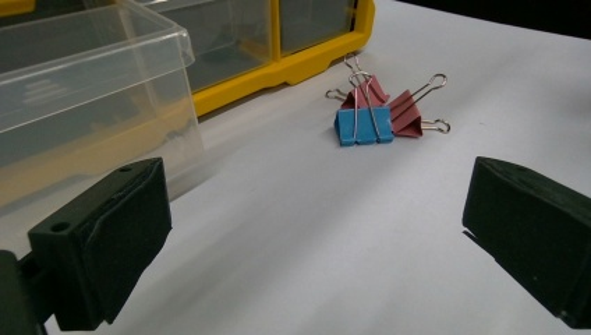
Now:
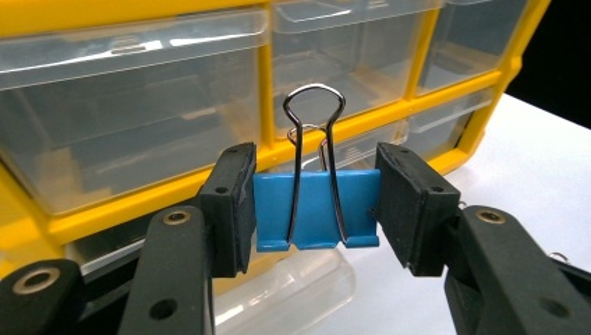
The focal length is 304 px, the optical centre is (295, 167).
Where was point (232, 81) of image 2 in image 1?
out of view
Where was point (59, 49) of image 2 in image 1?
out of view
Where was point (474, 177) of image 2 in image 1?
[375, 58]
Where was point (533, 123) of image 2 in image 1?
[429, 19]
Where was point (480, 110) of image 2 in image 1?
out of view
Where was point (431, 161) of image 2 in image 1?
[328, 41]
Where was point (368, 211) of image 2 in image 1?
moved
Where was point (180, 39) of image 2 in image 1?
out of view
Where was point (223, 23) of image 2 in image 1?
out of view
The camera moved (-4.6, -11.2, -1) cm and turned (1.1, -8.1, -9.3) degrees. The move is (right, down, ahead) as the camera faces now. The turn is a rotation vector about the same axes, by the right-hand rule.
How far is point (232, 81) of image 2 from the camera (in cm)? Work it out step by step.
Same point in image 1: out of view, so can't triangulate
Depth by eye ≈ 15.2 cm
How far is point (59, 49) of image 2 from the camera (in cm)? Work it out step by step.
Same point in image 1: out of view, so can't triangulate
Depth by eye ≈ 10.2 cm
